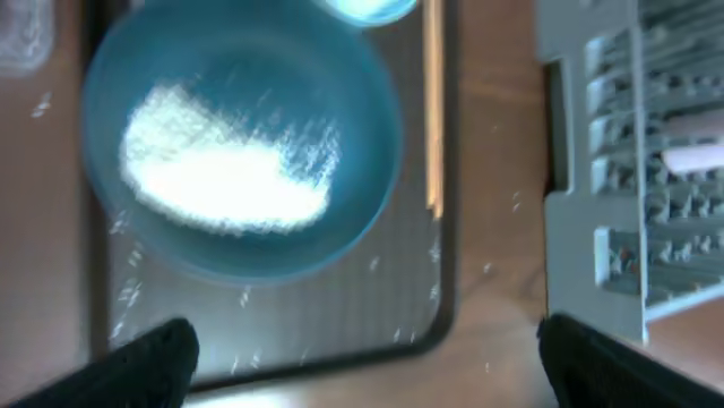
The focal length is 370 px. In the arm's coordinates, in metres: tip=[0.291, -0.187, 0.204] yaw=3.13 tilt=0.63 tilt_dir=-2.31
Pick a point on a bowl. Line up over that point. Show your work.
Bowl: pixel (244, 135)
Spot straight below the gripper: (250, 250)
Offset right in the image ≈ -0.002 m
Offset up in the image ≈ 0.084 m
Image right, in the arm's axes = (cos(yaw), sin(yaw)) = (cos(3.13), sin(3.13)) = (-1.000, 0.012)
Image up, in the arm's axes = (-sin(yaw), cos(yaw)) = (-0.012, -1.000)
Move = offset right * image right + offset up * image up = -0.002 * (-1.000, 0.012) + 0.084 * (-0.012, -1.000) = (0.001, -0.084) m
New position = tip + move = (0.291, -0.187) + (0.001, -0.084) = (0.292, -0.271) m
Length of the move = sqrt(0.001^2 + (-0.084)^2) = 0.084 m
Lined up to begin with (within 0.02 m)? 0.084 >= 0.02, so no
